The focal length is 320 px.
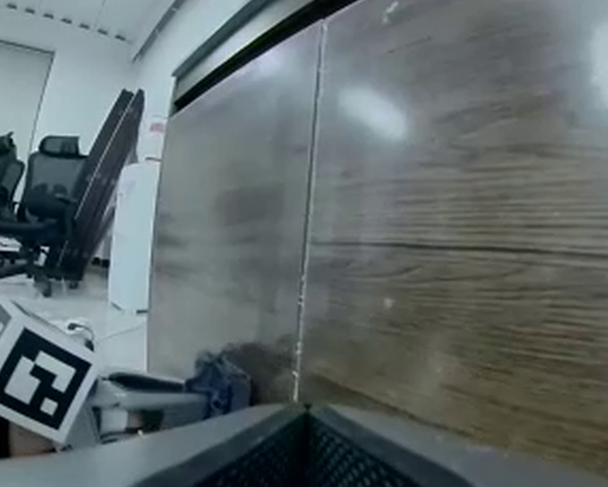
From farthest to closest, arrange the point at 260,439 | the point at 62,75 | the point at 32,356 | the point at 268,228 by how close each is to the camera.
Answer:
1. the point at 62,75
2. the point at 268,228
3. the point at 32,356
4. the point at 260,439

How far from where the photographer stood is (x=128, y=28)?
117.76 inches

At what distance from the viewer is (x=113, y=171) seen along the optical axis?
231.7 centimetres

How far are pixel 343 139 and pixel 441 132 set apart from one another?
0.254 ft

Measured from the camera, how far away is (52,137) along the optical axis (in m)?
1.960

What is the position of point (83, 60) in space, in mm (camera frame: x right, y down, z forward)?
(-2474, -2043, 2910)

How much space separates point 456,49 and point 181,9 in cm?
330.1

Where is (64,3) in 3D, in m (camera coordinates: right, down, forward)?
(-2.475, -2.464, 2.392)

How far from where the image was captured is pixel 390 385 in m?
0.181

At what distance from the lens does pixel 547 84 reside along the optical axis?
0.409 ft

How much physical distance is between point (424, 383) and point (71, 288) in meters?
2.516

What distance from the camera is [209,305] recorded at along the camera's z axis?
36.3cm

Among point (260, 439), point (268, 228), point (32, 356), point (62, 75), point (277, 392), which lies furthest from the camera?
point (62, 75)

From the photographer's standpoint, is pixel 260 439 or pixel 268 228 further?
pixel 268 228

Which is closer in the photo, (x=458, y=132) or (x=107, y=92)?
(x=458, y=132)

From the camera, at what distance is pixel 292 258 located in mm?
260

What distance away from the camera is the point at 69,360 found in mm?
175

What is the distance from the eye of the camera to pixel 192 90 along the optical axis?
470mm

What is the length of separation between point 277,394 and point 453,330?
16.9 centimetres

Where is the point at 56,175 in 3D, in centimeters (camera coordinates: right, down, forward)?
(-181.2, -49.9, 199.2)

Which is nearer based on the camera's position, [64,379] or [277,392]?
[64,379]

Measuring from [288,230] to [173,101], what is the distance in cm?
41.7

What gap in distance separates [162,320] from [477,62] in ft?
1.664
